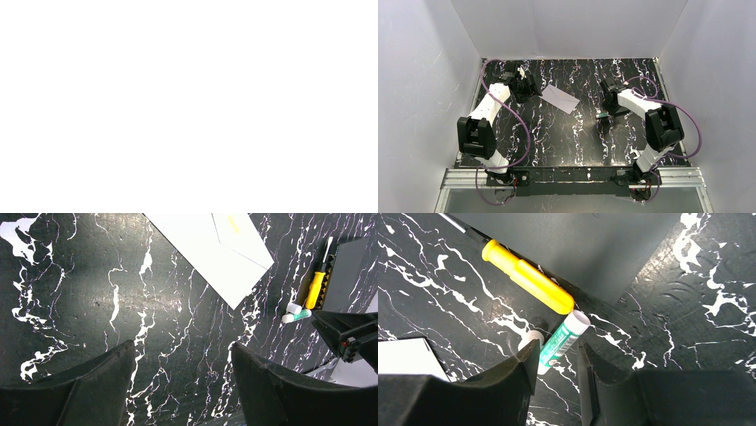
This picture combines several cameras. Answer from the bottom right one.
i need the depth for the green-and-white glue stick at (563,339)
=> Roughly 16.8 cm.
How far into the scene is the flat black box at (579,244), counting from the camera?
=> Around 12.5 cm.
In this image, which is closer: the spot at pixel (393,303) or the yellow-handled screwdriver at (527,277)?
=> The yellow-handled screwdriver at (527,277) is closer.
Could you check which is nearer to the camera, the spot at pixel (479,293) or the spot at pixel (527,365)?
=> It looks like the spot at pixel (527,365) is nearer.
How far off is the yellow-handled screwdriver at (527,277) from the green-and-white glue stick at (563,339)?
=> Around 6.0 cm, point to point.
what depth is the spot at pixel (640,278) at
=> Close to 15.3 cm.
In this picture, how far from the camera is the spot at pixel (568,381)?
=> It's roughly 21.5 cm from the lens.
